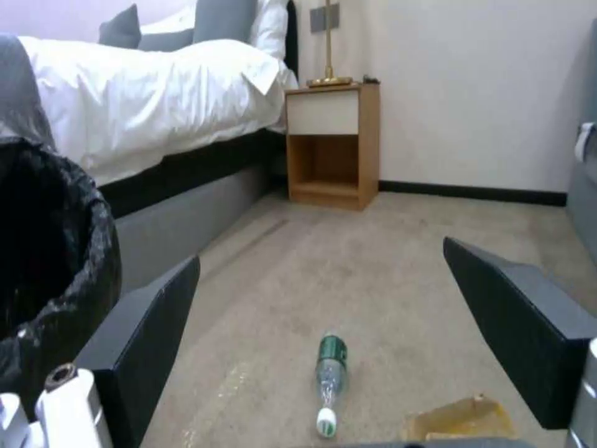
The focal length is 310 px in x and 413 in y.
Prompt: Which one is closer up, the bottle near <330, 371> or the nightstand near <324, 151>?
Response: The closer one is the bottle.

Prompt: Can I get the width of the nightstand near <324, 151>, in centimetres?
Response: 48.0 centimetres, roughly.

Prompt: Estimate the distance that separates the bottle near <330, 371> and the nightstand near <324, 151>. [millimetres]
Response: Somewhere around 1341 millimetres.

